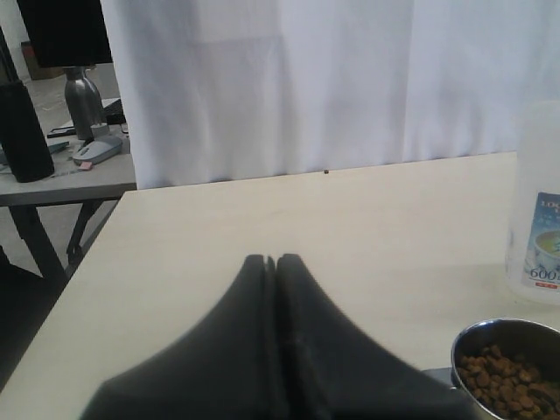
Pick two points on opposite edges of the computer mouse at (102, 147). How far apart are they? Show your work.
Actual size: about 11.2 cm
Endpoints: (76, 162), (120, 139)
Size in pixels = sqrt((120 - 76)^2 + (162 - 139)^2) = 50 px
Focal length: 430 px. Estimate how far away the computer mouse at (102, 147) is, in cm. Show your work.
Depth = focal length * actual size / size in pixels = 430 * 11.2 / 50 = 96.3 cm
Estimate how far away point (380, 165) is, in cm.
69.1
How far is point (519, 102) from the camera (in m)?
0.662
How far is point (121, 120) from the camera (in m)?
1.086
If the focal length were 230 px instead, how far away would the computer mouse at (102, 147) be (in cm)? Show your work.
Depth = focal length * actual size / size in pixels = 230 * 11.2 / 50 = 51.5 cm
